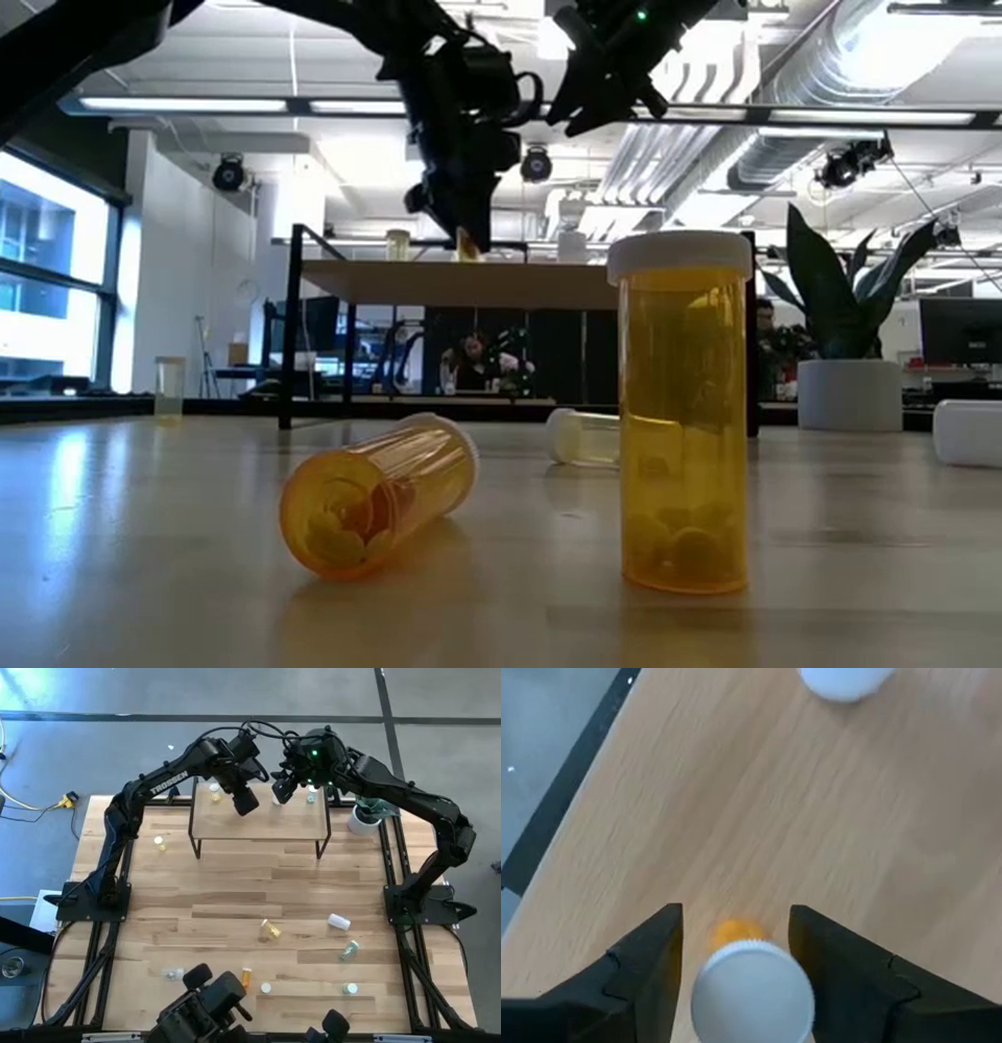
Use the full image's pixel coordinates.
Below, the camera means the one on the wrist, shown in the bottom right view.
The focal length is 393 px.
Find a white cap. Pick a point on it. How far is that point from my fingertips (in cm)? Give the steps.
Where the fingertips would meet: at (743, 924), depth ≈ 11.0 cm
White cap: at (750, 996), depth ≈ 7.8 cm
Ahead = object depth - fingertip depth = 7.8 - 11.0 = -3.2 cm
Right of the fingertips ≈ -0.2 cm
Down from the fingertips ≈ 0.9 cm
Total distance = √(ahead² + right² + down²) = √((-3.2)² + (-0.2)² + 0.9²) = 3.3 cm
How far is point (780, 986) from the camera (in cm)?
7.8
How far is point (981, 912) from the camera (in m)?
0.138
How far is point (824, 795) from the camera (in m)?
0.141
